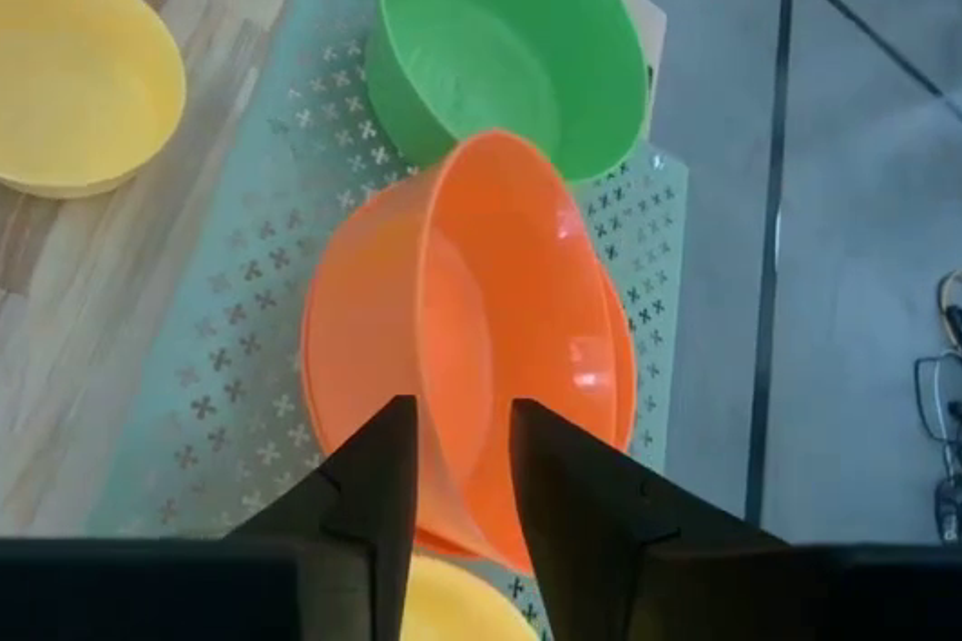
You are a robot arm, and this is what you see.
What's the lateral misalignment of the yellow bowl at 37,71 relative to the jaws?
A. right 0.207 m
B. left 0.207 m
B
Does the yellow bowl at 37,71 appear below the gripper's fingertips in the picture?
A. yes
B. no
B
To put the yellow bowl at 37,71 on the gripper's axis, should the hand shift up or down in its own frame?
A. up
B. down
A
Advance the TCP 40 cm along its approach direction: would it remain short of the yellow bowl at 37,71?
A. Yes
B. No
B
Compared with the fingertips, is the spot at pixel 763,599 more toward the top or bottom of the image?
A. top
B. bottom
B
